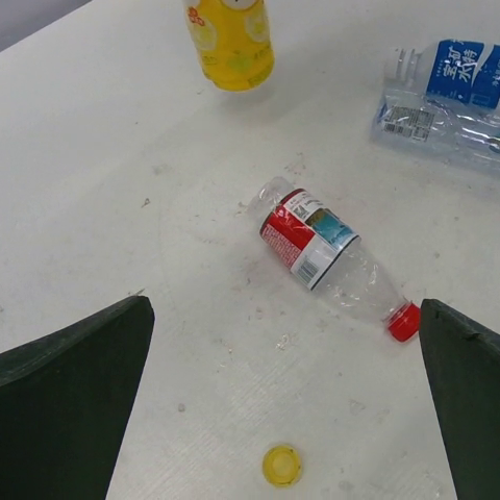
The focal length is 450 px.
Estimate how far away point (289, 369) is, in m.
0.38
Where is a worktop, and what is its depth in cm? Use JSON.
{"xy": [17, 188], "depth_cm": 45.1}
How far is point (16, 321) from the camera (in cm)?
40.0
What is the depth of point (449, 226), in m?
0.42
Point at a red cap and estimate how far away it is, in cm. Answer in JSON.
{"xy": [402, 322], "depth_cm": 36.7}
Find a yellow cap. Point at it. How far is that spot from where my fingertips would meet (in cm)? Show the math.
Where the fingertips would meet: pixel (284, 306), depth ≈ 14.9 cm
Yellow cap: pixel (282, 465), depth ≈ 34.9 cm
Forward = object depth - fingertip depth = 34.9 - 14.9 = 20.0 cm
Right of the fingertips ≈ -0.8 cm
Down from the fingertips ≈ 14.6 cm
Straight-line distance = √(forward² + right² + down²) = √(20.0² + (-0.8)² + 14.6²) = 24.8 cm
